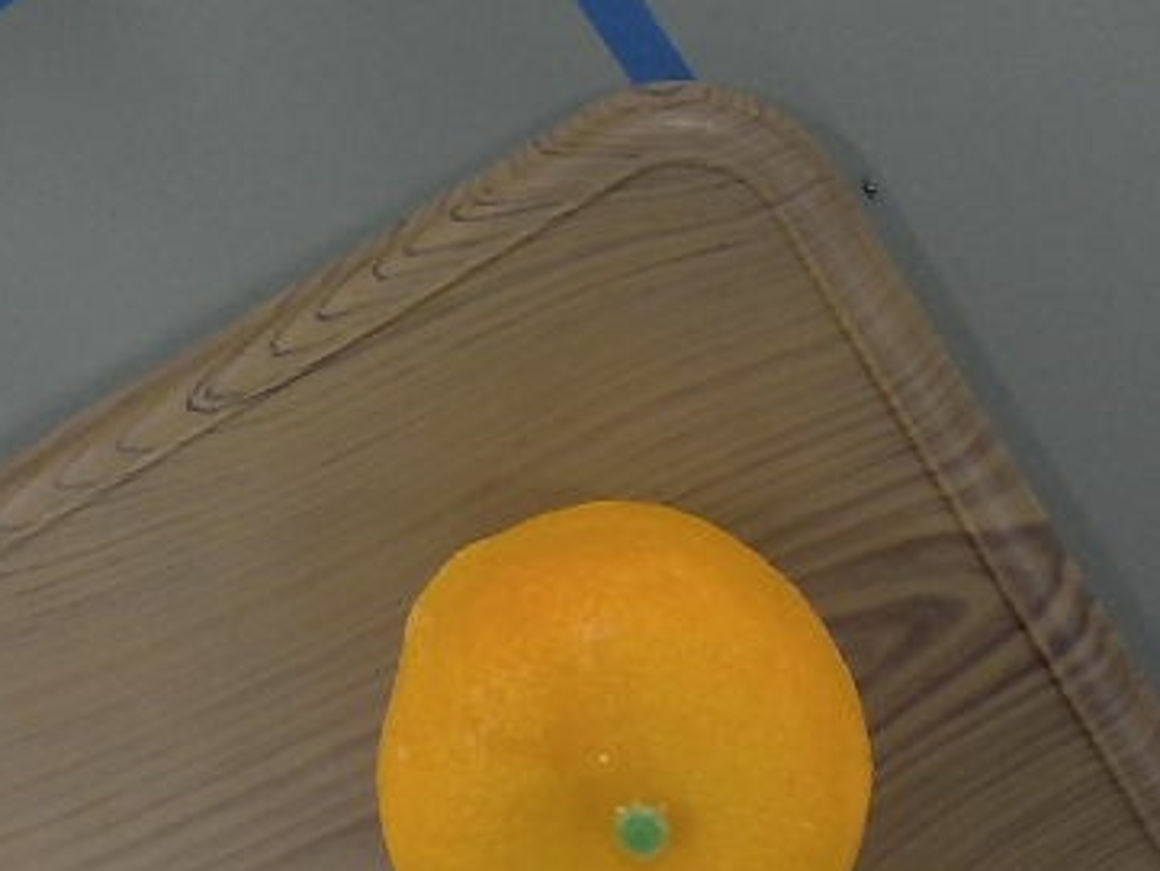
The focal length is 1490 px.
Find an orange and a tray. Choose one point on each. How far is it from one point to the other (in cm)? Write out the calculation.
Orange: at (624, 753), depth ≈ 20.0 cm
Tray: at (46, 747), depth ≈ 26.0 cm
Gap in the image plane ≈ 9.8 cm
Depth gap = 26.0 − 20.0 = 6.0 cm
Total distance = √(gap in the image plane² + depth gap²) = √(9.8² + 6.0²) = 11.5 cm
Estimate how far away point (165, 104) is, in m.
0.274
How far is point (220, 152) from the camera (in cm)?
27.3
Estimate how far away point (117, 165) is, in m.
0.274
